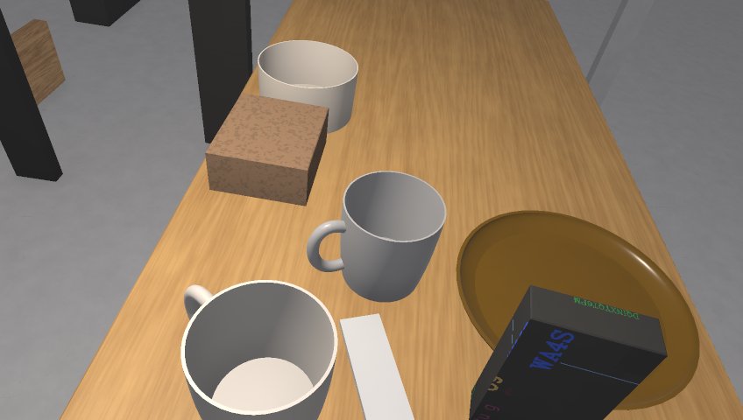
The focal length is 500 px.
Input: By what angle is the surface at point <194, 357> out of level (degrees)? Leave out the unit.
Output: 87
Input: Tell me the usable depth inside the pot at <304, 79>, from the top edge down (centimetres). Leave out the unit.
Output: 6.0
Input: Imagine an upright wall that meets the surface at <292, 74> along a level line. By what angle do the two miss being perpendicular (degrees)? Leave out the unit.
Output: 88
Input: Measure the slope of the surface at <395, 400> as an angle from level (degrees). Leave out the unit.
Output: 0
